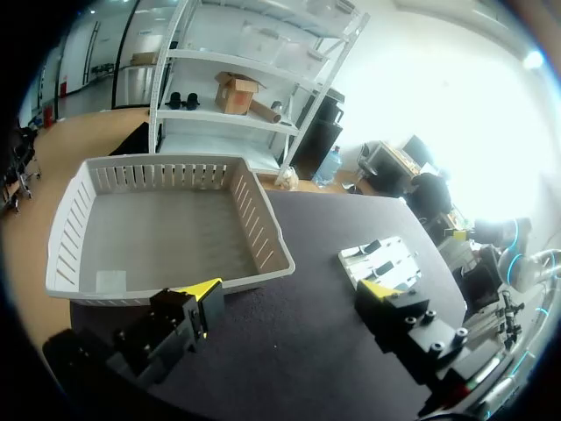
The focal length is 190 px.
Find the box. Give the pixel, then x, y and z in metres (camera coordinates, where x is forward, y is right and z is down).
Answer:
[264,231], at (0.267, -0.036, 0.025)

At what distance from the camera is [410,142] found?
2.25m

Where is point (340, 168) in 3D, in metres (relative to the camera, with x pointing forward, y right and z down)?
(2.529, 0.743, -0.658)

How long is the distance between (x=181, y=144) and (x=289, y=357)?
5.542ft

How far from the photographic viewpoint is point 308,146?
166.5 cm

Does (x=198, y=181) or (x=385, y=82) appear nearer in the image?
(x=198, y=181)

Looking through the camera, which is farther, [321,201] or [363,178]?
[363,178]

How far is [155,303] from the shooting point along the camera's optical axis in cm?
6.0

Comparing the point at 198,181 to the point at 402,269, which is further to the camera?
the point at 402,269

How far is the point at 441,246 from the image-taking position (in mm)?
1708

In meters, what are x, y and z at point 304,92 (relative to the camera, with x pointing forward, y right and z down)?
(1.499, 0.152, -1.179)

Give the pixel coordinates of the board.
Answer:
(383,260)

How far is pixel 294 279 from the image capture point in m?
0.29

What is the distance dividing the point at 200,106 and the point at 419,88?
2.74m

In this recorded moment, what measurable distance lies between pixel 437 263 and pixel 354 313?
58.2cm

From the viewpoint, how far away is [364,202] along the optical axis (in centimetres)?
59.5

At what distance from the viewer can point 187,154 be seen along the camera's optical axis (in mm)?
282

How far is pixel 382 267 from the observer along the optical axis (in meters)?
0.36

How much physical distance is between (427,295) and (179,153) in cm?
72.6
